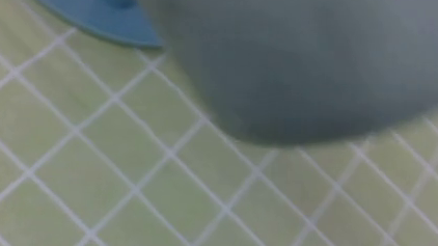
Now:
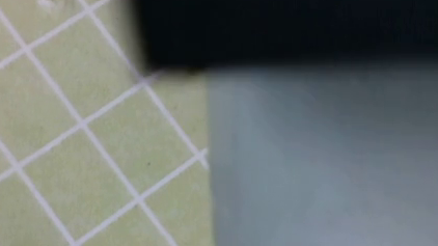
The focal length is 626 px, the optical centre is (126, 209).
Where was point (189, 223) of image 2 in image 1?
[27, 232]
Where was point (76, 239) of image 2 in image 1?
out of view
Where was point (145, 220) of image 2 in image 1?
out of view
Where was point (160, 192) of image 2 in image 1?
out of view
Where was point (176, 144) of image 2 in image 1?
[4, 161]
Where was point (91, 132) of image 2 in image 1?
out of view
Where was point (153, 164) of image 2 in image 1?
out of view
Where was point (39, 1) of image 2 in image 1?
out of view
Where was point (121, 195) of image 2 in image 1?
out of view
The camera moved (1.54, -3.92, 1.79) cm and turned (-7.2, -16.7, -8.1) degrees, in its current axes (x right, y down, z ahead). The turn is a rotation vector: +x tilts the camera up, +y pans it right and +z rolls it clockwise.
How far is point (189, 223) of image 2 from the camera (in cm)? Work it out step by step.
Match in image 1: (27, 232)
Lens distortion: small
Corrected for the turn = (27, 232) rotated by (7.2, 16.7, 8.1) degrees = (214, 152)
Shift in y = 152 - 223 = -71 px
Pixels from centre = 152 - 209 = -57 px
Depth = (focal length · move down - pixels from centre · move ahead) / shift = (626 · (-3.92) - (-57) · 1.79) / (-71) = (-2453.92 - (-102.03)) / (-71) = -2351.89 / (-71) = 33.1 cm
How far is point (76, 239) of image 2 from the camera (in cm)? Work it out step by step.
Match in image 1: out of view, so can't triangulate
Depth ≈ 31.5 cm
